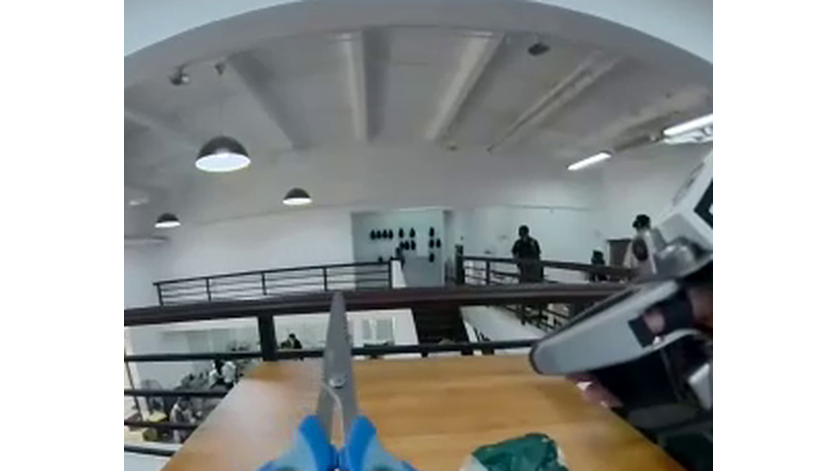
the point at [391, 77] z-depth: 4.9 m
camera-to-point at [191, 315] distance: 1.0 m
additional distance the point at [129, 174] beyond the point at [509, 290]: 3.2 m
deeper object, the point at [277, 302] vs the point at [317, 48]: the point at [317, 48]
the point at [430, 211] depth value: 7.7 m
